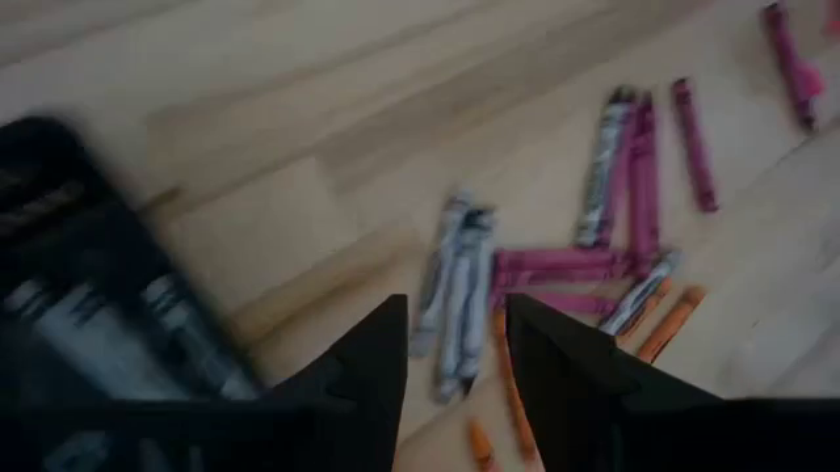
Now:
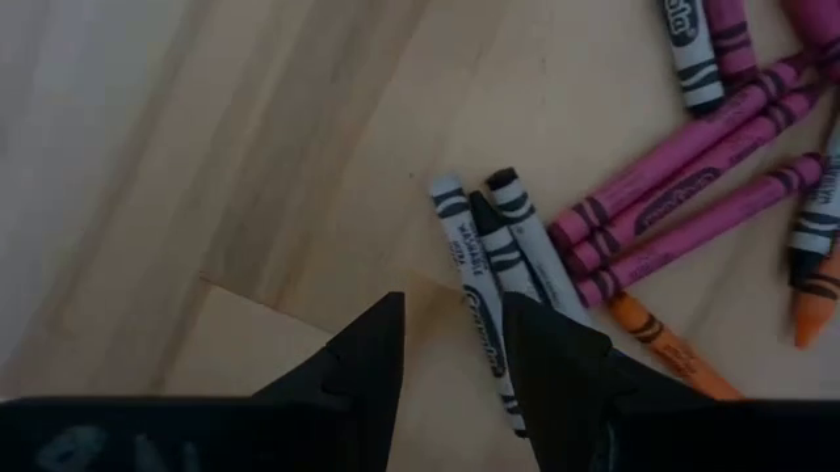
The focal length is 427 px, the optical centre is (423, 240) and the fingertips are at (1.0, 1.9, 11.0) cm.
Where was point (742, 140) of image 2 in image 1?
[590, 270]
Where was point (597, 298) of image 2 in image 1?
[493, 304]
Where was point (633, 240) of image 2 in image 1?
[525, 285]
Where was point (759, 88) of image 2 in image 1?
[607, 253]
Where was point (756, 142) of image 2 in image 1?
[596, 276]
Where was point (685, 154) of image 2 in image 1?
[567, 259]
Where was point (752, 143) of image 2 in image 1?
[594, 275]
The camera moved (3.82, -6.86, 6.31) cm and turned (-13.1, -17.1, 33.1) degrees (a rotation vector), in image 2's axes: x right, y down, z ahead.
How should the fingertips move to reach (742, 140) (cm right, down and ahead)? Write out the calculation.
Same point in image 1: (590, 270)
Lens distortion: small
With the camera's turn undone = (590, 270) rotated by (13.1, 17.1, -33.1) degrees = (720, 12)
Shift in y = 12 - 140 = -128 px
Pixels from centre = 12 - 240 = -228 px
Depth = (focal length * move down - pixels from centre * move ahead) / shift = (427 * (-6.86) - (-228) * 6.31) / (-128) = (-2929.22 - (-1438.68)) / (-128) = -1490.54 / (-128) = 11.6 cm
Right of the camera = (x - centre x) * depth / focal length = (742 - 423) * 11.6 / 427 = 8.7 cm
Down from the camera = (y - centre y) * depth / focal length = (140 - 240) * 11.6 / 427 = -2.7 cm
From the fingertips = (right, down, depth) - fingertips = (8.7, -2.7, 11.6) - (1.0, 1.9, 11.0) = (7.7, -4.6, 0.6) cm
If I closed now, would that point be between the fingertips? no
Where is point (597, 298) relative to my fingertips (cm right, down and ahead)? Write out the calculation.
Same point in image 1: (493, 304)
Lens distortion: small
With the camera's turn undone = (493, 304) rotated by (13.1, 17.1, -33.1) degrees = (627, 119)
Shift in y = 119 - 298 = -179 px
Pixels from centre = 119 - 240 = -121 px
Depth = (focal length * move down - pixels from centre * move ahead) / shift = (427 * (-6.86) - (-121) * 6.31) / (-179) = (-2929.22 - (-763.51)) / (-179) = -2165.71 / (-179) = 12.1 cm
Right of the camera = (x - centre x) * depth / focal length = (597 - 423) * 12.1 / 427 = 4.9 cm
Down from the camera = (y - centre y) * depth / focal length = (298 - 240) * 12.1 / 427 = 1.6 cm
From the fingertips = (right, down, depth) - fingertips = (4.9, 1.6, 12.1) - (1.0, 1.9, 11.0) = (3.9, -0.3, 1.1) cm
If I closed now, would that point be between the fingertips? maybe
